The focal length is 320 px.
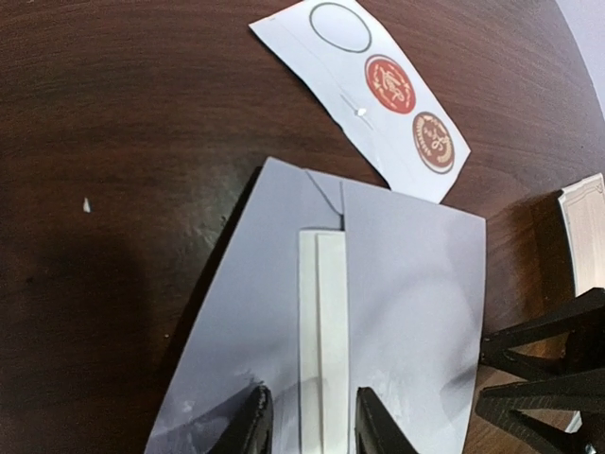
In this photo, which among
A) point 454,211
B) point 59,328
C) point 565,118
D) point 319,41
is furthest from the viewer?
point 565,118

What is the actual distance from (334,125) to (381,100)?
30mm

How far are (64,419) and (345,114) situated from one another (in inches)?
6.09

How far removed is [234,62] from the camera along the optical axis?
106 millimetres

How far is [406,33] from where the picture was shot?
0.149 metres

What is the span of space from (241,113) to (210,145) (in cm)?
1.7

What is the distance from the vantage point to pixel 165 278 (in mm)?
92

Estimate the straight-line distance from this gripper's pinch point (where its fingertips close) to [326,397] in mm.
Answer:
17

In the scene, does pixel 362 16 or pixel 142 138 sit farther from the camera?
pixel 362 16

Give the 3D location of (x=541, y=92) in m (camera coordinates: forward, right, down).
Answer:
(0.232, 0.224, -0.140)

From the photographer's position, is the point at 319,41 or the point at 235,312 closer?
the point at 235,312

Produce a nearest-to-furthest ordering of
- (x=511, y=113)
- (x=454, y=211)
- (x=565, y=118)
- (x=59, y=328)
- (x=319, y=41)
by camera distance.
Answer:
(x=59, y=328)
(x=319, y=41)
(x=454, y=211)
(x=511, y=113)
(x=565, y=118)

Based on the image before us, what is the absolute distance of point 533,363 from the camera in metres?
0.140

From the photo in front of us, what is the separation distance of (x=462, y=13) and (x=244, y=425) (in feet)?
0.915

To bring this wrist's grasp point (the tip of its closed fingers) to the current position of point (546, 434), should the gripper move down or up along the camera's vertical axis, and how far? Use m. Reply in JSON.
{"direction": "down", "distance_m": 0.039}

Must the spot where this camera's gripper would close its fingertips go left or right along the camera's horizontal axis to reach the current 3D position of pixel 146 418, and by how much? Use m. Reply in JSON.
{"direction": "left", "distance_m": 0.055}

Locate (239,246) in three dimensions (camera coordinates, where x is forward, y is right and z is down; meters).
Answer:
(0.099, -0.023, 0.003)

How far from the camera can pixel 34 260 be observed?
2.88 inches

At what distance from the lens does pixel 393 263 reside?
0.423 ft

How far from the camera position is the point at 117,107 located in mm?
87

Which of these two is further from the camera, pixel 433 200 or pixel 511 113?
pixel 511 113

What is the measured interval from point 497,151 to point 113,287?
213 millimetres

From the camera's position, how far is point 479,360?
5.97 inches

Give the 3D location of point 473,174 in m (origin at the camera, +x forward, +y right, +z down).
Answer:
(0.160, 0.091, -0.035)

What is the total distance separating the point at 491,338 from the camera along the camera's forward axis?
5.70 inches

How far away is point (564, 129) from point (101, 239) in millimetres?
393

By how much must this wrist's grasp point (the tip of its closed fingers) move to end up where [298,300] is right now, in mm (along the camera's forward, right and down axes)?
(15, -5, -31)
